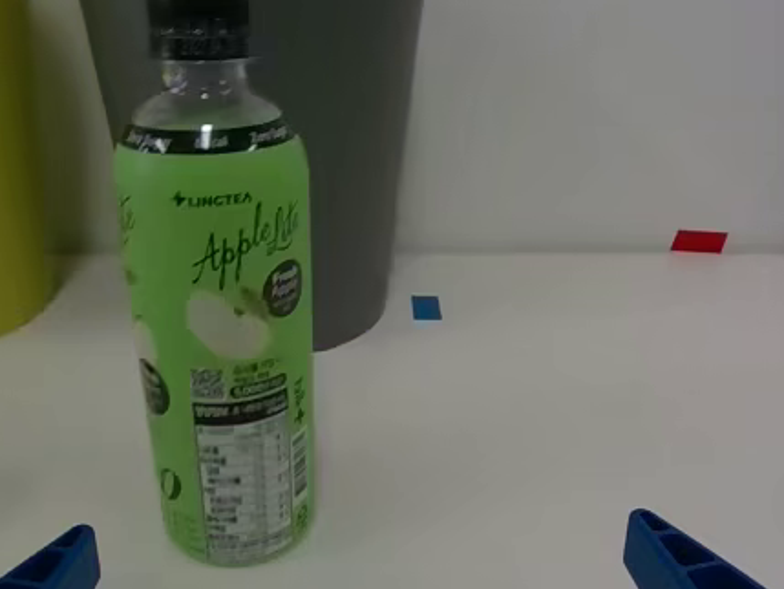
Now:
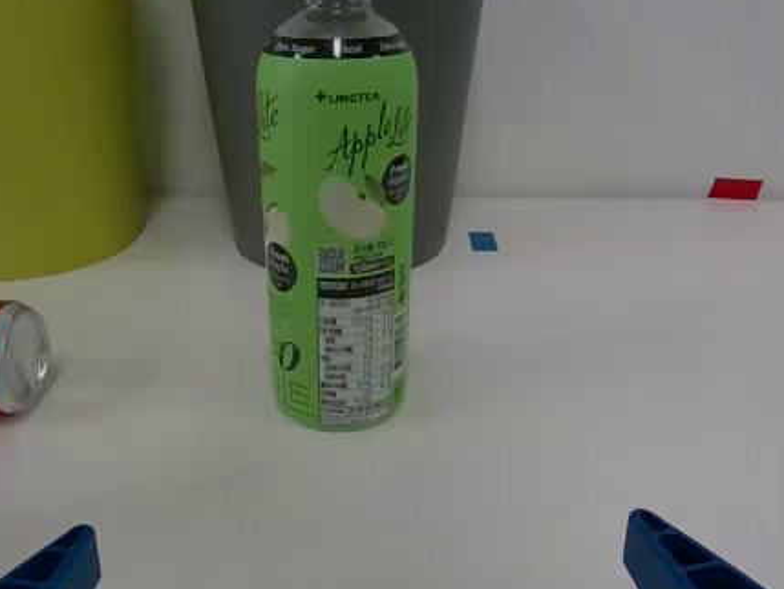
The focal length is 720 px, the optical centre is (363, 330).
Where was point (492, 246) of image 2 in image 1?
[436, 313]
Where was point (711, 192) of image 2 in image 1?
[674, 246]
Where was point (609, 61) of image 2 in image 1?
[563, 110]
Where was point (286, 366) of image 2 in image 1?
[168, 495]
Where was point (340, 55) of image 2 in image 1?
[206, 148]
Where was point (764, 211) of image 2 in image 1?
[732, 263]
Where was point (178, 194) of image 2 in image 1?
[96, 252]
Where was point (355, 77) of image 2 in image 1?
[220, 177]
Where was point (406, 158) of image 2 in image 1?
[294, 262]
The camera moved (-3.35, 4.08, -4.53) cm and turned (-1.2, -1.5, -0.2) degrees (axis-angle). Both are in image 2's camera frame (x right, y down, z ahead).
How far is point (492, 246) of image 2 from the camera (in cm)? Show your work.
In image 1: (436, 313)
Lens distortion: small
Without the rotation = (436, 313) rotated by (1.2, 1.5, 0.2) degrees = (455, 298)
Parallax in y = 298 − 246 = 52 px
Pixels from centre = 298 − 330 = -32 px
Depth = (focal length × move down − pixels from centre × move ahead) / parallax = (720 × 4.08 − (-32) × (-4.53)) / 52 = (2937.6 − 144.96) / 52 = 2792.64 / 52 = 53.7 cm
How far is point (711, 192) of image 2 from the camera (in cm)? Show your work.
In image 1: (674, 246)
Lens distortion: small
Without the rotation = (674, 246) rotated by (1.2, 1.5, 0.2) degrees = (698, 231)
Parallax in y = 231 − 192 = 39 px
Pixels from centre = 231 − 330 = -99 px
Depth = (focal length × move down − pixels from centre × move ahead) / parallax = (720 × 4.08 − (-99) × (-4.53)) / 39 = (2937.6 − 448.47) / 39 = 2489.13 / 39 = 63.8 cm
